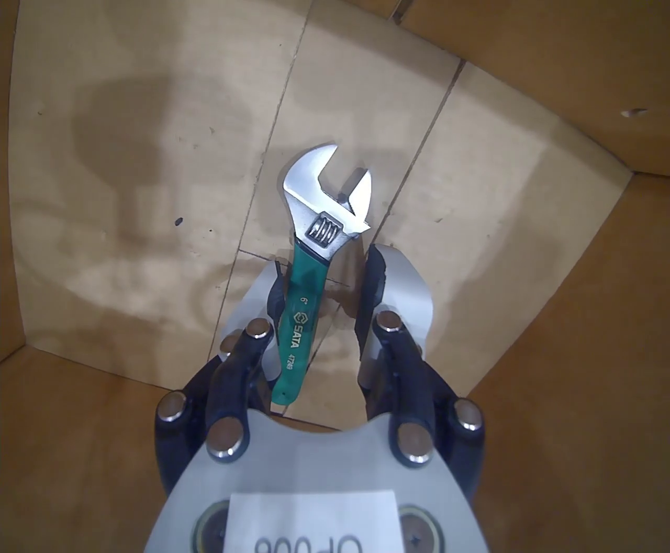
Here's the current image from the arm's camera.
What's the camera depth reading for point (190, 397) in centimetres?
7.1 centimetres
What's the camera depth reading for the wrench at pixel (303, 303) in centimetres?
13.0 centimetres
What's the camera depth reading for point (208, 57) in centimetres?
9.1 centimetres
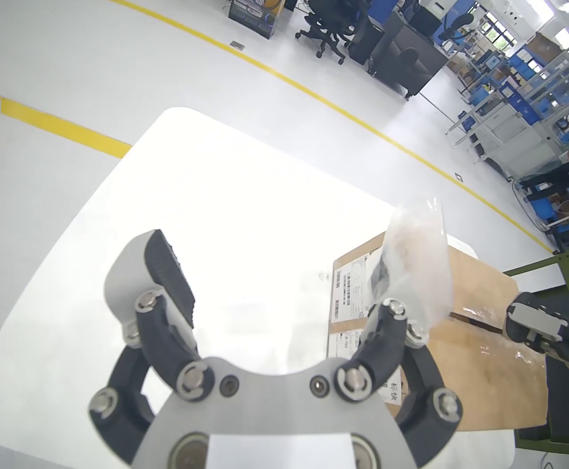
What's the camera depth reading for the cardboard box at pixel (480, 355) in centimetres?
24.7 centimetres
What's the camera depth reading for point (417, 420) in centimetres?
6.1 centimetres
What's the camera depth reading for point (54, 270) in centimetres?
25.4 centimetres
